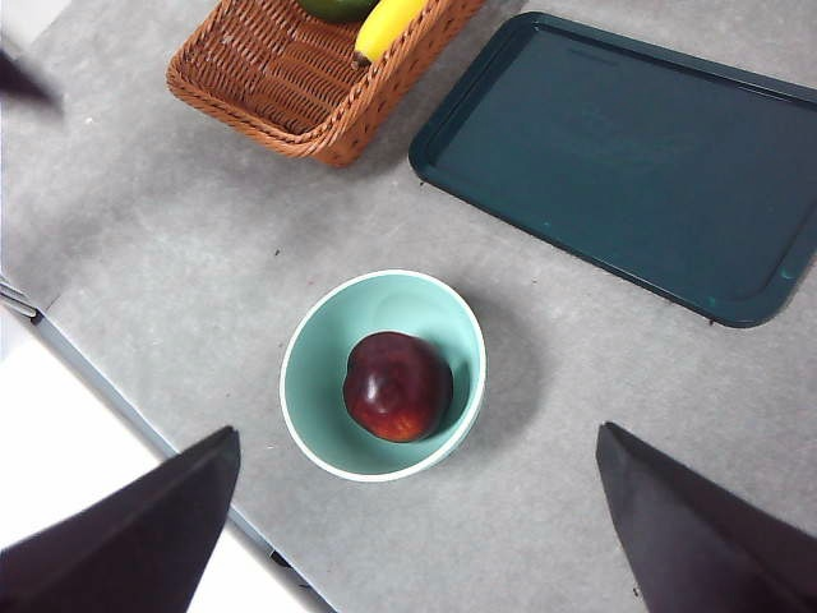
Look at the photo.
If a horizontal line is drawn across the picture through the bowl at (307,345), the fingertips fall below it.
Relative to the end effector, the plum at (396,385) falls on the left.
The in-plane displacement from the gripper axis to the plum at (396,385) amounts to 1.3 centimetres left and 7.9 centimetres down.
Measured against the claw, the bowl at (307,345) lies left.
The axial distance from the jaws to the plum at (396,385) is 16.7 centimetres.
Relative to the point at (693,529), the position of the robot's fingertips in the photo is higher.
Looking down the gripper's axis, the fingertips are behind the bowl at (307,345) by 22.0 centimetres.
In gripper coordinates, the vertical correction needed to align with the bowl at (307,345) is 8.1 centimetres down.
